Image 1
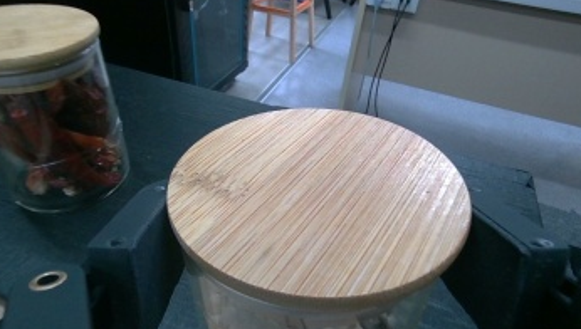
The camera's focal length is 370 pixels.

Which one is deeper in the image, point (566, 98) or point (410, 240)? point (566, 98)
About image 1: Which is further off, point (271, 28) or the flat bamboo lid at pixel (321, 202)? point (271, 28)
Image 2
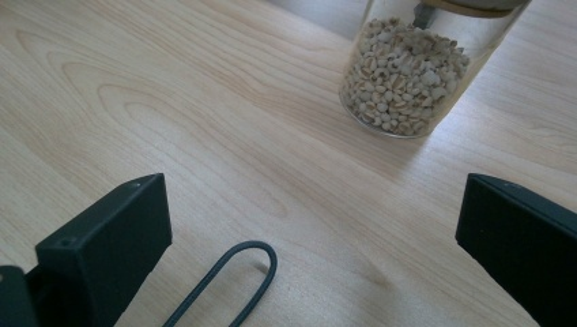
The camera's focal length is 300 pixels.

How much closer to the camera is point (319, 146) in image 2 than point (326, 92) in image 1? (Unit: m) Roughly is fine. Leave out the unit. 1.9
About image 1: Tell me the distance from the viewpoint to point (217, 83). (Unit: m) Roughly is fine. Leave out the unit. 1.9
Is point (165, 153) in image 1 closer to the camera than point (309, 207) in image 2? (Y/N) N
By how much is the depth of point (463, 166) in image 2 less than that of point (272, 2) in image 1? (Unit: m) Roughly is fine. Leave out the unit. 2.2
